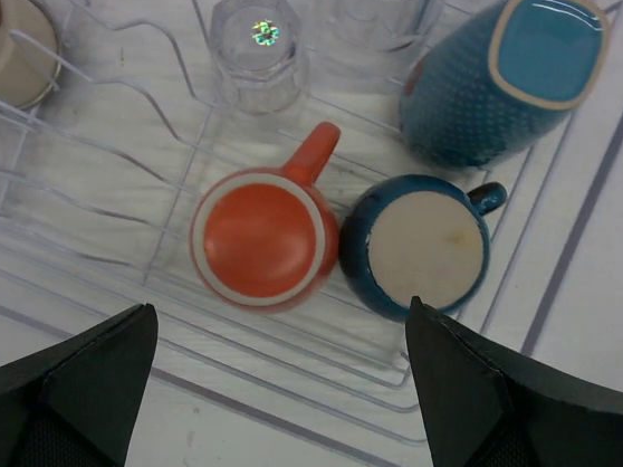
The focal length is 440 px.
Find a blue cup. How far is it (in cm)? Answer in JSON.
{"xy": [508, 76], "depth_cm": 18.6}
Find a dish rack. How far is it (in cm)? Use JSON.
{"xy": [78, 188], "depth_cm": 31.2}
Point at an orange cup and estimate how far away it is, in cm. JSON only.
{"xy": [265, 228], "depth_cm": 18.3}
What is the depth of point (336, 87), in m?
0.305
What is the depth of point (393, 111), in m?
0.306
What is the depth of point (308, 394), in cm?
31.9
